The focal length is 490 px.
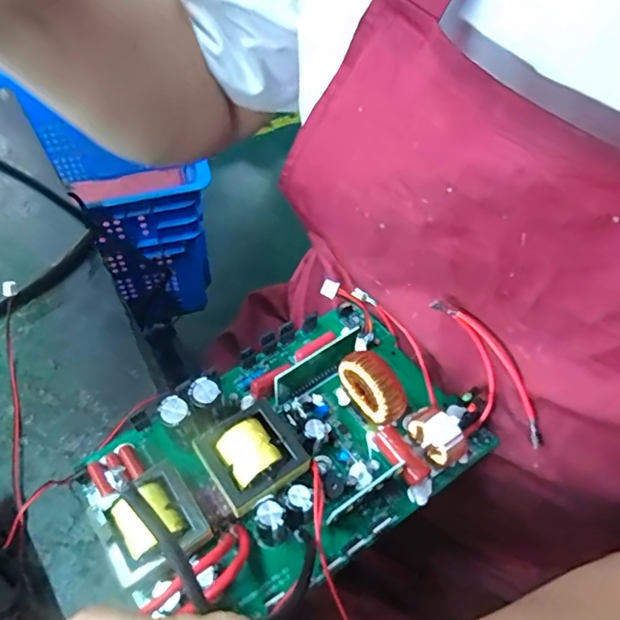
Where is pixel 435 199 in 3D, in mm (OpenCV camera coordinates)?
(52, -46, 215)

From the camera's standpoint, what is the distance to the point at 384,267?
0.907 feet

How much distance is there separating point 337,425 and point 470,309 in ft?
0.325

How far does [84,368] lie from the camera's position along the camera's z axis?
309 millimetres

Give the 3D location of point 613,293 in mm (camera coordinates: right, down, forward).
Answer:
(112, -5, 196)

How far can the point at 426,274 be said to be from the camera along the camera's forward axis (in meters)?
0.261

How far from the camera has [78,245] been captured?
0.358 metres

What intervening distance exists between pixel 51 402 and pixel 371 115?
0.249 metres

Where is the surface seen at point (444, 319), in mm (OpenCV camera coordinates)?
(73, 6, 278)

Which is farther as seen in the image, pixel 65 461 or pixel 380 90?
pixel 65 461

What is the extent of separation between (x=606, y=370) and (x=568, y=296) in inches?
1.59

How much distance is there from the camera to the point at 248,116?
14.77 inches

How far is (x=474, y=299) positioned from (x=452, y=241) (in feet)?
0.132

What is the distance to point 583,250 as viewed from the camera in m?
0.191

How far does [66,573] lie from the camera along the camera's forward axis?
237 mm

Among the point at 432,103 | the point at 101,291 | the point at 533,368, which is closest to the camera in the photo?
the point at 432,103

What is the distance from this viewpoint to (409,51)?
21.2cm

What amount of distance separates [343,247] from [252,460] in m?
0.131

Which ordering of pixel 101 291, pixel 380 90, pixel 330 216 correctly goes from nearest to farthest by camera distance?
pixel 380 90 < pixel 330 216 < pixel 101 291

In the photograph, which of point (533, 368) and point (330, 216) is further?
point (330, 216)

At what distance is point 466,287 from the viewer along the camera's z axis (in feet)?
0.821

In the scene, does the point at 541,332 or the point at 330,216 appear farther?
the point at 330,216

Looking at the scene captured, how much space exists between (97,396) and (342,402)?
15.5cm
